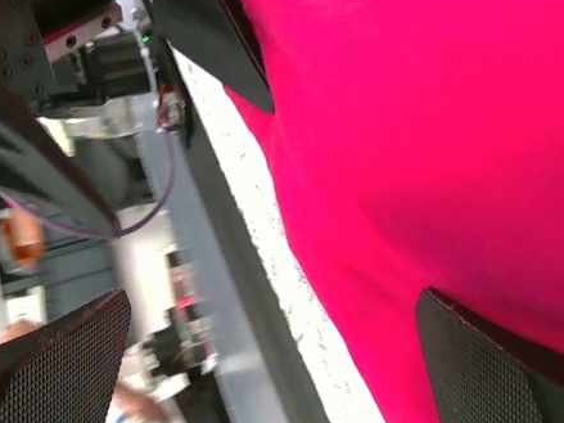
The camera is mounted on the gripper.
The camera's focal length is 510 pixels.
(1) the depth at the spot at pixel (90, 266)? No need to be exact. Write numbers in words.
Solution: two thousand four hundred thirty millimetres
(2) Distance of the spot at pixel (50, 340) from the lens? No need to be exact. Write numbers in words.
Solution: one hundred millimetres
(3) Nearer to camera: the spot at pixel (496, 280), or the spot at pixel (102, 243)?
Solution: the spot at pixel (496, 280)
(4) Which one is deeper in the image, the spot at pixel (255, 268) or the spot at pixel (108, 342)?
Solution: the spot at pixel (255, 268)
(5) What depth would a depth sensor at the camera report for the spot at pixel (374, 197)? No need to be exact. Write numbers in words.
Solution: one hundred fifty millimetres
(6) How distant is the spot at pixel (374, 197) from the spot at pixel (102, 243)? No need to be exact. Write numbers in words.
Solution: two thousand five hundred twenty-two millimetres
